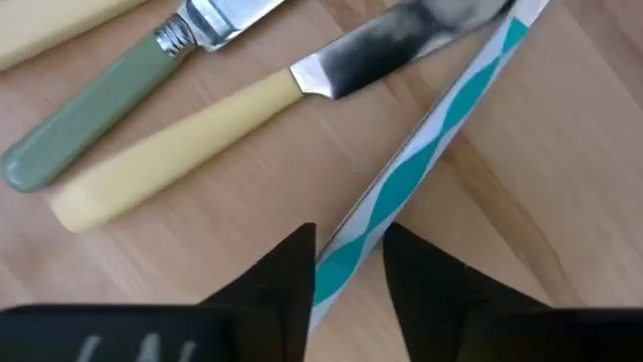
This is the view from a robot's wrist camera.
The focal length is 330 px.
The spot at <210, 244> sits 11.6 centimeters from the camera.
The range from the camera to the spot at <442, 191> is 9.2 centimeters.
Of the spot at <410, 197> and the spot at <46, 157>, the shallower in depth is the spot at <410, 197>.
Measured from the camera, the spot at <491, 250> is 9.1 centimeters away.
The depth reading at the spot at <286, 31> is 9.3 centimeters.
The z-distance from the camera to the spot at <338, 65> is 9.1 centimeters.
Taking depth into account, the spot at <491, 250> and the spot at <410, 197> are 2.7 centimeters apart.
